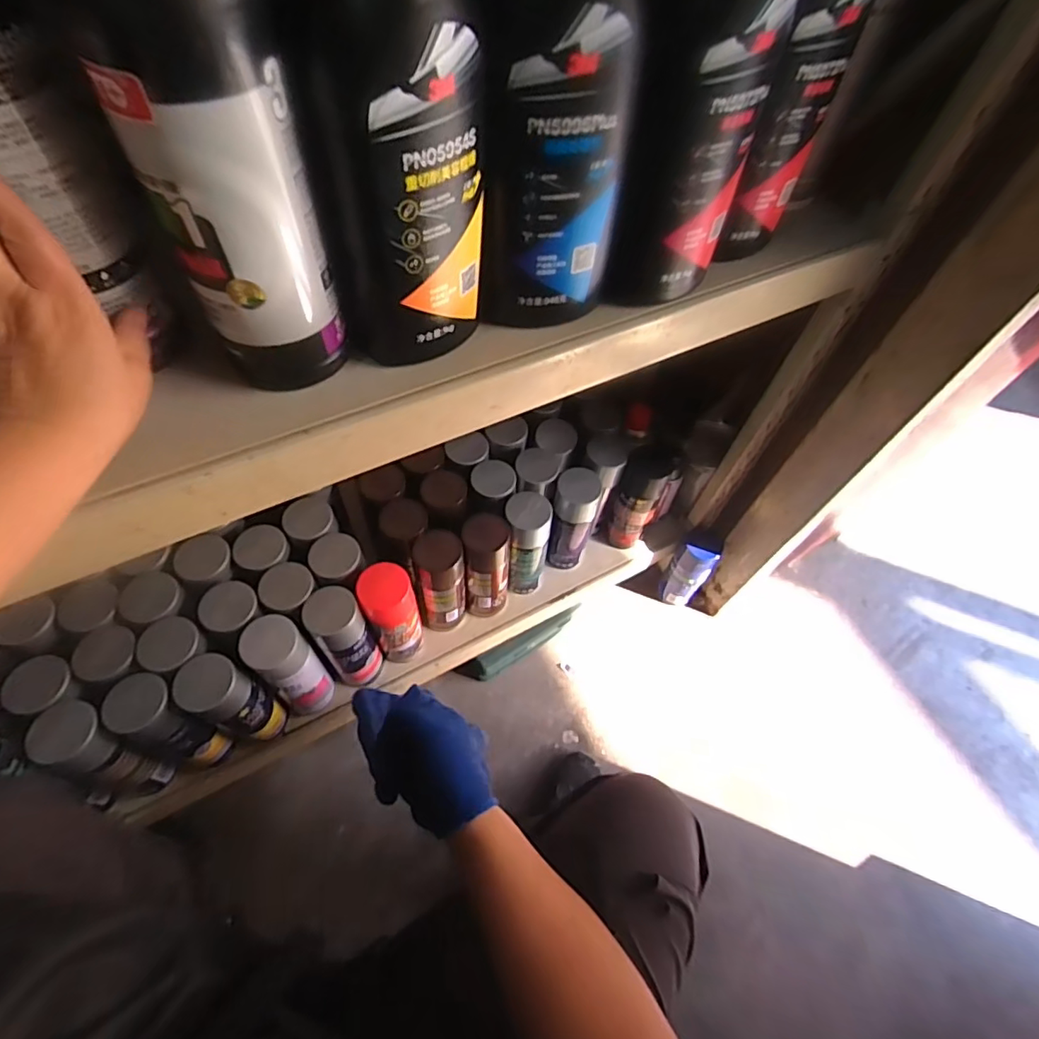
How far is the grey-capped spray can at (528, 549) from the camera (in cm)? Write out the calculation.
Opposite edges: (528, 491), (528, 594)
Physical span ≈ 14.9 cm
Span in the image = 594 − 491 = 103 px
Focal length ≈ 560 px
Distance from the camera = focal length × physical span ÷ span in the image = 560 × 14.9 ÷ 103 = 81.0 cm
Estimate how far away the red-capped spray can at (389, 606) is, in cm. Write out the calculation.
Opposite edges: (375, 563), (407, 660)
Physical span ≈ 13.5 cm
Span in the image = √((407 − 375)² + (660 − 563)²) = 102 px
Distance from the camera = focal length × physical span ÷ span in the image = 560 × 13.5 ÷ 102 = 74.1 cm
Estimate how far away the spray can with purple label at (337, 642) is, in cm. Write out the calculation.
Opposite edges: (318, 588), (367, 686)
Physical span ≈ 14.1 cm
Span in the image = √((367 − 318)² + (686 − 588)²) = 110 px
Distance from the camera = focal length × physical span ÷ span in the image = 560 × 14.1 ÷ 110 = 71.8 cm
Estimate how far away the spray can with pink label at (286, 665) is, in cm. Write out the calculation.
Opposite edges: (249, 623), (329, 705)
Physical span ≈ 14.2 cm
Span in the image = √((329 − 249)² + (705 − 623)²) = 115 px
Distance from the camera = focal length × physical span ÷ span in the image = 560 × 14.2 ÷ 115 = 69.1 cm
